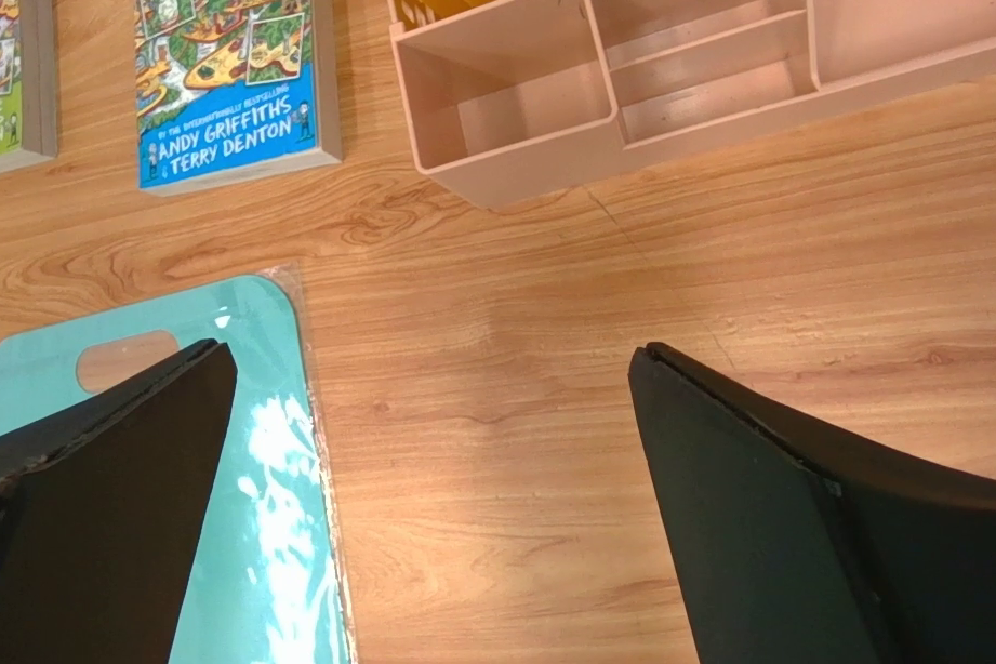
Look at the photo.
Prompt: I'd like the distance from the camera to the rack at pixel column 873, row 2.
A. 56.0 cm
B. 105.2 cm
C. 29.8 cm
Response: C

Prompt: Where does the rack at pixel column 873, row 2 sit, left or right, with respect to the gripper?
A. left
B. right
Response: B

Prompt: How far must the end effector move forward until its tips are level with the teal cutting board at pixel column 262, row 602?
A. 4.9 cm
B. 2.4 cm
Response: B

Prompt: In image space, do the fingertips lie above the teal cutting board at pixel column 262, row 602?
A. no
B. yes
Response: B

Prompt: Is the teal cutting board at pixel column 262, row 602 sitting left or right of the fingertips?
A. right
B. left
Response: B

